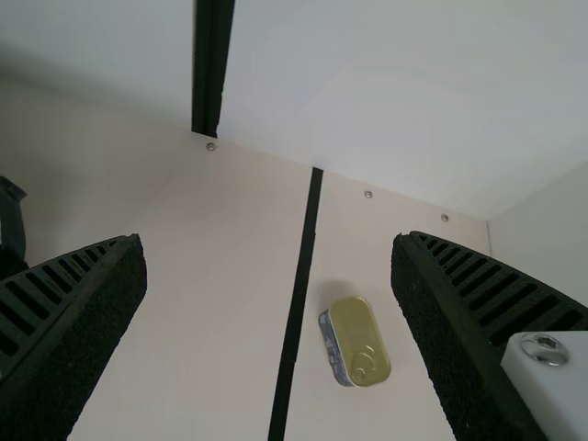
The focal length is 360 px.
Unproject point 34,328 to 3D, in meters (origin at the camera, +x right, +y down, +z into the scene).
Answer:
(-0.052, 0.022, 0.072)

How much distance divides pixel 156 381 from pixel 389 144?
417mm

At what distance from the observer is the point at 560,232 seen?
0.485 meters

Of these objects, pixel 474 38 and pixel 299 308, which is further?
pixel 299 308

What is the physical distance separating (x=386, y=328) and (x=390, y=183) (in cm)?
22.9

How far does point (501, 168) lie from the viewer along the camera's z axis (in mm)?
517

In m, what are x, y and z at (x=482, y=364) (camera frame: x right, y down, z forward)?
(0.034, 0.026, 0.064)

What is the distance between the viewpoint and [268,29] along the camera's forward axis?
38.8 centimetres

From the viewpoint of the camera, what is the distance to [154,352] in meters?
0.396

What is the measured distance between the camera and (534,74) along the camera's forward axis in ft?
1.265

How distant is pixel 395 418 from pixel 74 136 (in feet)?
1.820

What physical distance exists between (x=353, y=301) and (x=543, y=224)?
31.3 centimetres

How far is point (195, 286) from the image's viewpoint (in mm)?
442

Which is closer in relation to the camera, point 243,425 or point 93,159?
point 243,425

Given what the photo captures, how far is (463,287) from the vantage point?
0.084 metres

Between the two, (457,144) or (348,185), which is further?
(348,185)

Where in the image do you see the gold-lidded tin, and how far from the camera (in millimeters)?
(360,339), 419 millimeters

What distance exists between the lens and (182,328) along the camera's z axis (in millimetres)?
416
